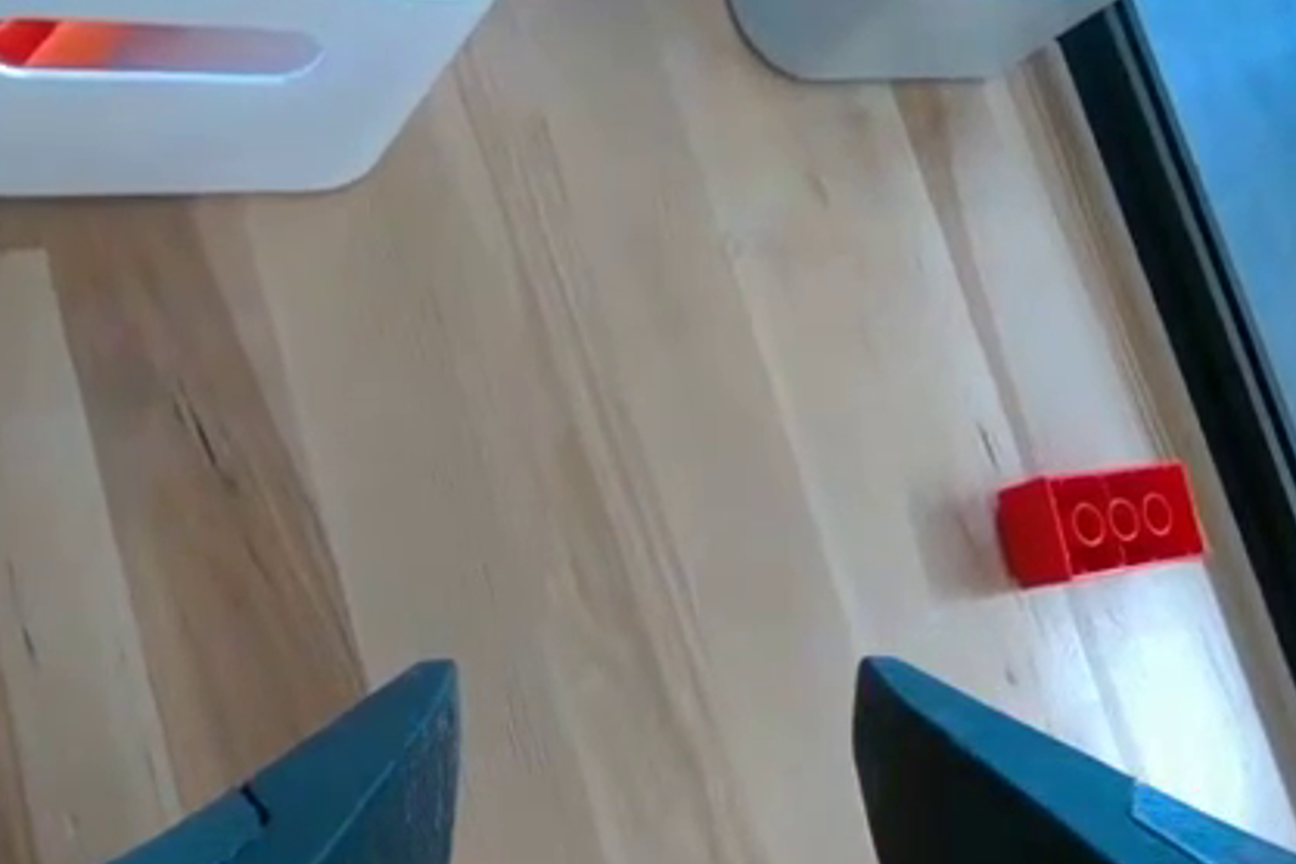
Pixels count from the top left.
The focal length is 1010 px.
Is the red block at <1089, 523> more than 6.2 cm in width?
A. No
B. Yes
A.
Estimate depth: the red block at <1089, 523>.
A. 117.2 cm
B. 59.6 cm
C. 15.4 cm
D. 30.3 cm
D.
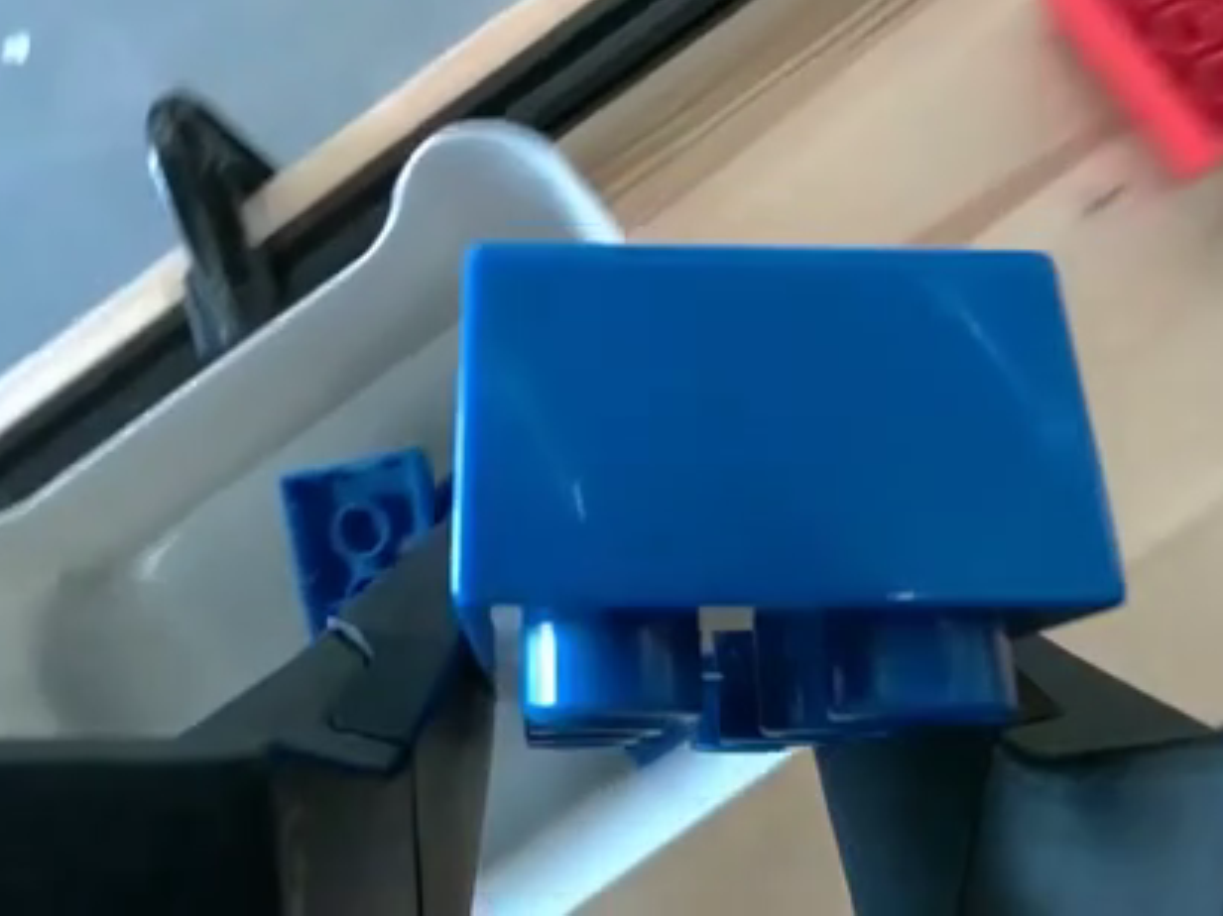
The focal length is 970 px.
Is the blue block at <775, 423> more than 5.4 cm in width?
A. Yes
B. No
B.
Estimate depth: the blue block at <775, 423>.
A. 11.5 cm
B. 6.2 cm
B.
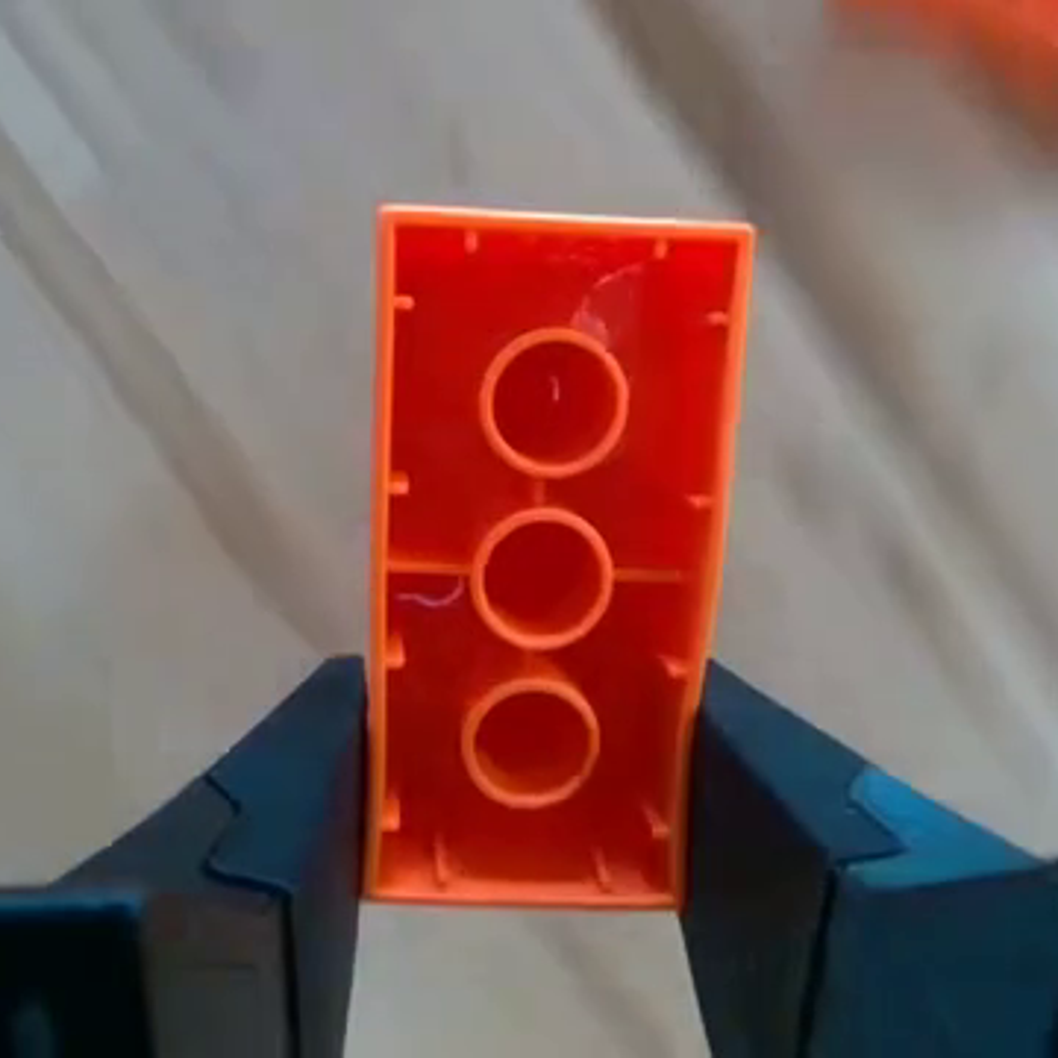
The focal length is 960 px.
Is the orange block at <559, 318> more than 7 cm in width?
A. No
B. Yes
A.
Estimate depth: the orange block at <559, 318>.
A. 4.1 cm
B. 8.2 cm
B.
